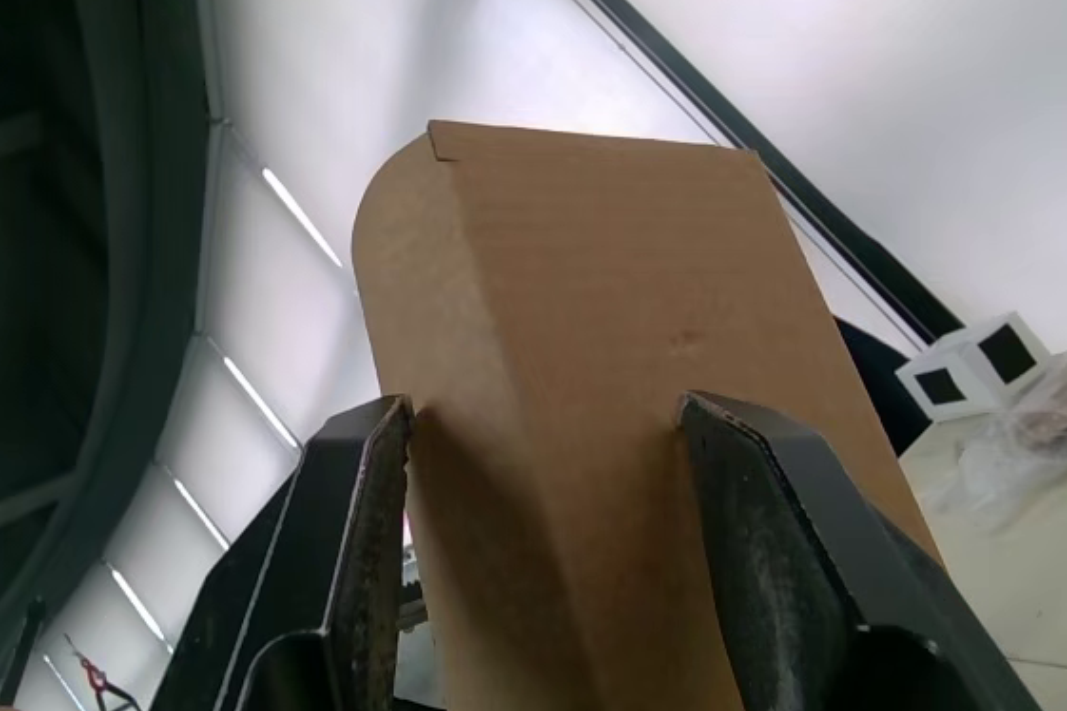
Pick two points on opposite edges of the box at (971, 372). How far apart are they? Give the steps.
Physical span: about 12.3 cm
Edges: (922, 408), (1030, 331)
Span in pixels = sqrt((1030 - 922)^2 + (408 - 331)^2) = 133 px
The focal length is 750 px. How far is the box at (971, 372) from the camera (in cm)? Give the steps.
Distance from the camera = focal length * physical span / span in pixels = 750 * 12.3 / 133 = 69.4 cm
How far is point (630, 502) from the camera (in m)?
0.09
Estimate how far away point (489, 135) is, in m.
0.11
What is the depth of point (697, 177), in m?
0.13
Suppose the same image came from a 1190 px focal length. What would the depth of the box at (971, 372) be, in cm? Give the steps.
Distance from the camera = focal length * physical span / span in pixels = 1190 * 12.3 / 133 = 110.1 cm
